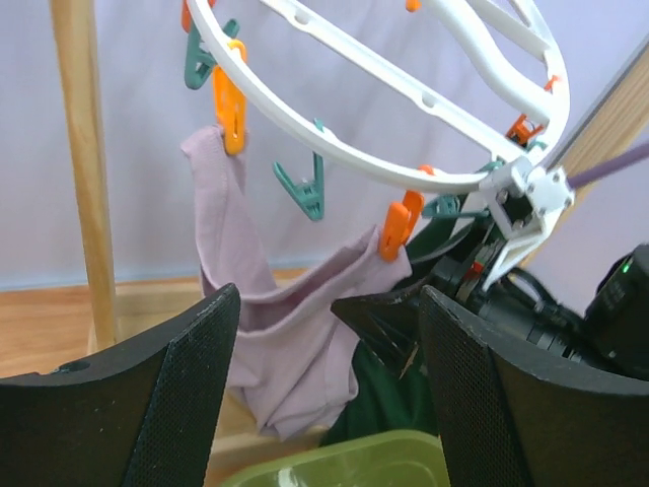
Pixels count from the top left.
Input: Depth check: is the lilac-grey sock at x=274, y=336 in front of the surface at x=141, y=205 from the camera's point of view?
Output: Yes.
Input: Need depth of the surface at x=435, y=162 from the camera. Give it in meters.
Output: 0.695 metres.
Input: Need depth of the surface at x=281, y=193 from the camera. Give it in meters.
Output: 0.607 metres.
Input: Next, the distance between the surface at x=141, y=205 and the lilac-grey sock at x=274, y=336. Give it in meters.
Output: 0.308 metres.
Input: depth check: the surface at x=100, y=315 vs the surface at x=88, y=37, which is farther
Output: The surface at x=100, y=315.
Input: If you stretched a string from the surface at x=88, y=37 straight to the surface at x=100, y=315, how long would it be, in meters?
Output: 0.240 metres.
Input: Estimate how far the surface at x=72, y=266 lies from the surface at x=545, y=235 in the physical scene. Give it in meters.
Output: 0.588 metres.
